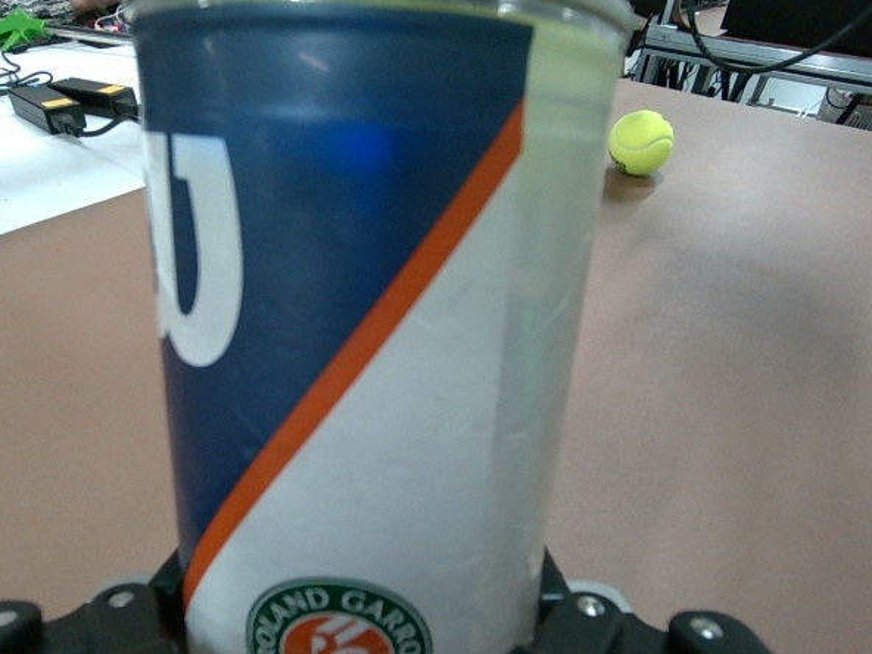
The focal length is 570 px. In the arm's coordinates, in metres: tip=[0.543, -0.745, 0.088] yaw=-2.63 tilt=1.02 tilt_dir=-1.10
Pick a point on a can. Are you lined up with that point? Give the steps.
Can: at (376, 156)
Where the gripper would land if lowered straight down: below the picture
Gap right in the picture: about 0.000 m
Gap up in the picture: about -0.028 m (measured parallel to the ground, though from here the point appears above the landing spot)
Picture right, in the arm's axes = (cos(yaw), sin(yaw)) = (cos(-2.63), sin(-2.63)) = (-0.872, -0.490)
Picture up, in the arm's axes = (-sin(yaw), cos(yaw)) = (0.490, -0.872)
Move = gap right * picture right + gap up * picture up = 0.000 * (-0.872, -0.490) + (-0.028) * (0.490, -0.872) = (-0.014, 0.024) m
New position = tip + move = (0.543, -0.745) + (-0.014, 0.024) = (0.529, -0.721) m
Distance to move = sqrt((-0.014)^2 + 0.024^2) = 0.028 m
Lined up (within 0.02 m)? 0.028 >= 0.02, so no
